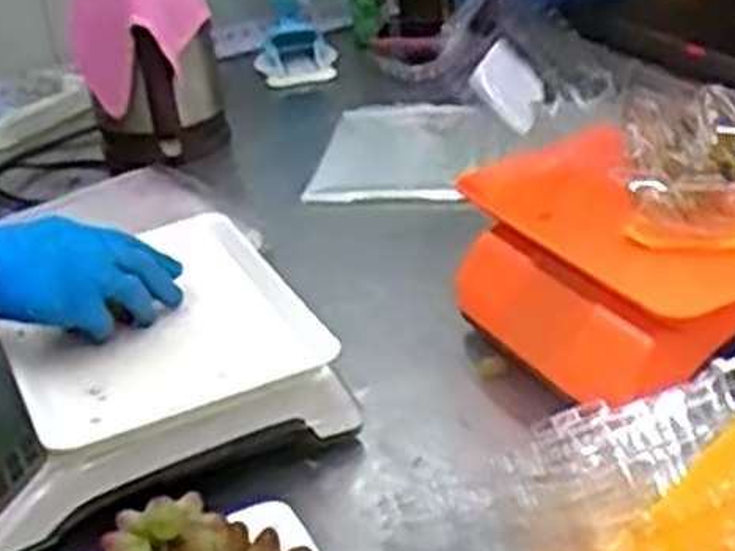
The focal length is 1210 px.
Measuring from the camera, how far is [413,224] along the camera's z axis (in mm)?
1235

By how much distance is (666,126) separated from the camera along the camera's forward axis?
0.872 meters

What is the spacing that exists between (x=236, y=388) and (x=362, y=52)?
33.74 inches

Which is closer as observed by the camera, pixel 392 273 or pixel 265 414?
pixel 265 414

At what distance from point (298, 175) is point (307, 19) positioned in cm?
28.9

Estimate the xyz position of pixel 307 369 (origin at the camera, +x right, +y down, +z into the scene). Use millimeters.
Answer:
(-41, 66, 845)

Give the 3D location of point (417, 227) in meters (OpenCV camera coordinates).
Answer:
(0.051, -0.048, 1.223)

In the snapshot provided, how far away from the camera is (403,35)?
1.624 metres

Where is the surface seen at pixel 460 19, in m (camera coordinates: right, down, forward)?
(0.070, -0.190, 0.906)

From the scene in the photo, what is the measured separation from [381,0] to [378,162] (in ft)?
0.917

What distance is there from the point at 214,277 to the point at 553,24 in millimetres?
334

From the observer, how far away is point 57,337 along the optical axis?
35.55 inches

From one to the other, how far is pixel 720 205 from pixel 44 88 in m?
0.900

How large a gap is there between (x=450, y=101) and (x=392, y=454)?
2.006 ft

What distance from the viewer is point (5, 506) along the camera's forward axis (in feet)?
2.695

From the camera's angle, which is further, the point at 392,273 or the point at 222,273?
the point at 392,273

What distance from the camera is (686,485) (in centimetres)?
46.0

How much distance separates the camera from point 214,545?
675 mm

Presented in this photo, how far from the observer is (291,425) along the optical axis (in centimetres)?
88.0

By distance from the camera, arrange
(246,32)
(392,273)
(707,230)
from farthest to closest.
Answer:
(246,32) → (392,273) → (707,230)

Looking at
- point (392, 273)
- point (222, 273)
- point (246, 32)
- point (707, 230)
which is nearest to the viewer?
point (707, 230)

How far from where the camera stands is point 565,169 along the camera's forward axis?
920mm

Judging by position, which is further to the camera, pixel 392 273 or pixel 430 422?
pixel 392 273
